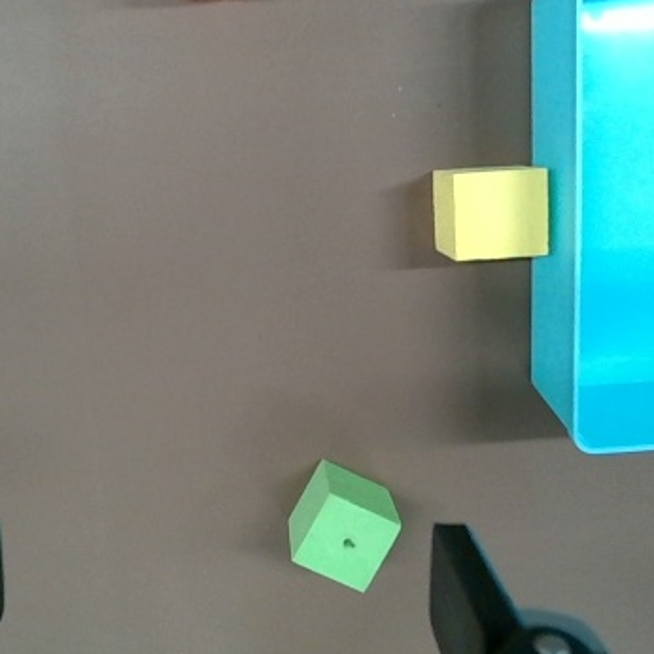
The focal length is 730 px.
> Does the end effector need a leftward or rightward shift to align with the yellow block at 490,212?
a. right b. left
a
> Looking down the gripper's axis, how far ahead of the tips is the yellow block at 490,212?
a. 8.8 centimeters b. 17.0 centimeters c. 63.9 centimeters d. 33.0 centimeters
d
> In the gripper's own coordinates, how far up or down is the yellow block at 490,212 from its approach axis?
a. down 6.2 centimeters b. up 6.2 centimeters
b
